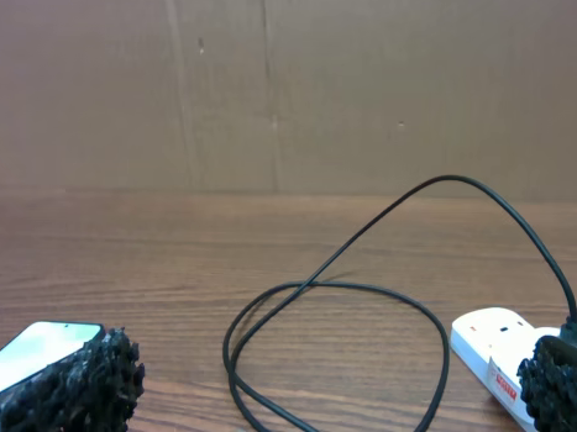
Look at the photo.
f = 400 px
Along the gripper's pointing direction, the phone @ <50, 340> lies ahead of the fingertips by 196mm.
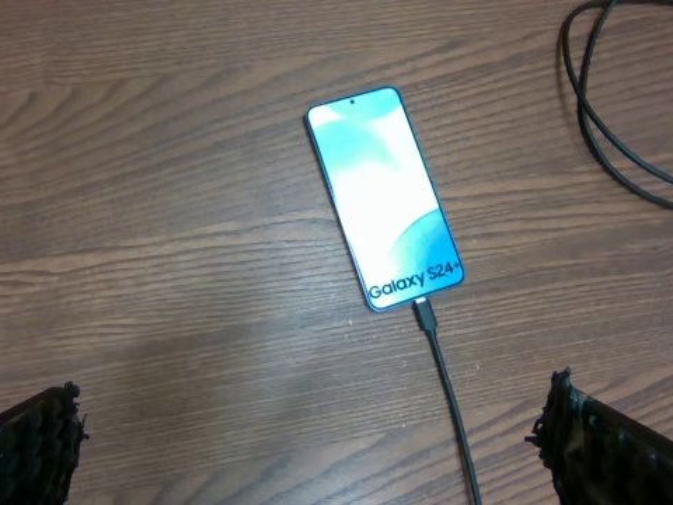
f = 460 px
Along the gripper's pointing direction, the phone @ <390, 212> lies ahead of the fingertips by 239mm.
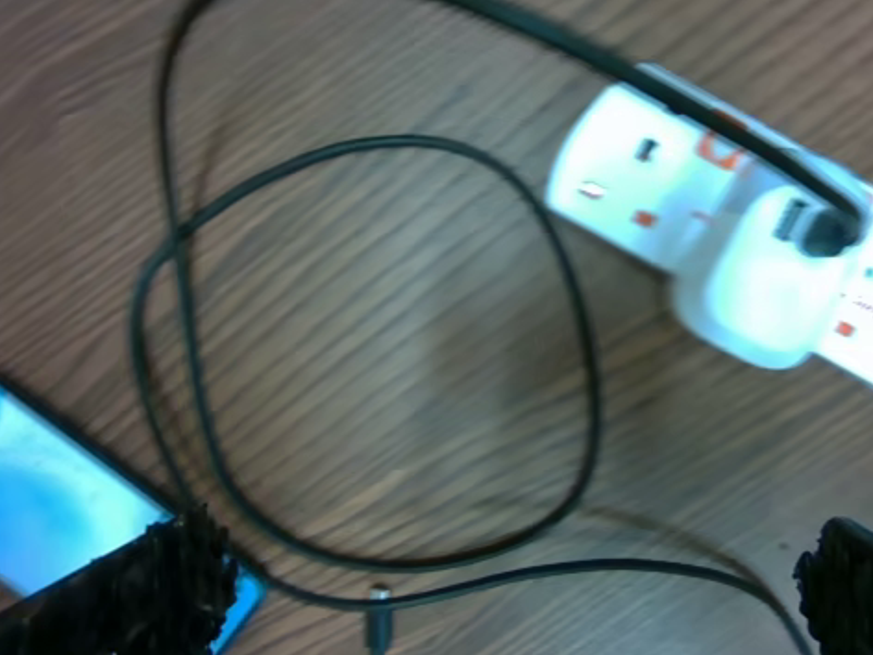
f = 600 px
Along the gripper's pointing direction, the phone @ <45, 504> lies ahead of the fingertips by 128mm.
